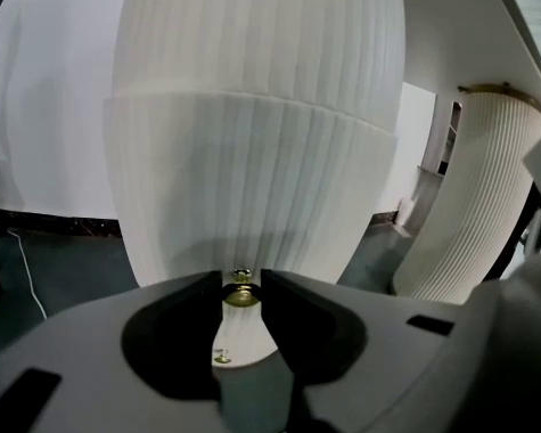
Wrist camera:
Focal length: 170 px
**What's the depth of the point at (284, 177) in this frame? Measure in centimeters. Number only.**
8.5

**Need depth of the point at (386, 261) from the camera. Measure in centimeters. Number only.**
76.3

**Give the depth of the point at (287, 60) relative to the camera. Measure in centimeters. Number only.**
5.9

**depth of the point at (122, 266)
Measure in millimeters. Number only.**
427

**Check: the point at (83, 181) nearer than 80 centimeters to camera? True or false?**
true

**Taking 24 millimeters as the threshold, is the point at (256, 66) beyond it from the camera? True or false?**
true

